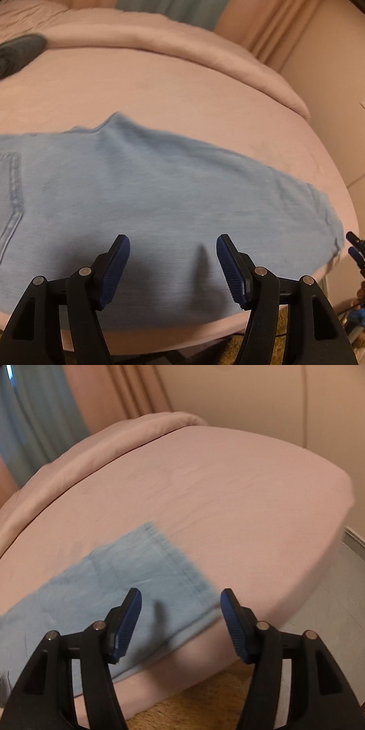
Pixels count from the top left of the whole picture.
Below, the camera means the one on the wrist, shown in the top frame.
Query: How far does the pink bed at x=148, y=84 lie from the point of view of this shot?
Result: 29.4 centimetres
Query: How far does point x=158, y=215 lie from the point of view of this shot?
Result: 14.5 centimetres
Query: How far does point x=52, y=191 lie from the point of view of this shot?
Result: 11.8 centimetres
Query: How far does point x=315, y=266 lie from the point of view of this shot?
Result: 18.0 centimetres
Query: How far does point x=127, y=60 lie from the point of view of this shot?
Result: 34.9 centimetres
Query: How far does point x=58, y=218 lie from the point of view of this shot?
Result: 10.9 centimetres
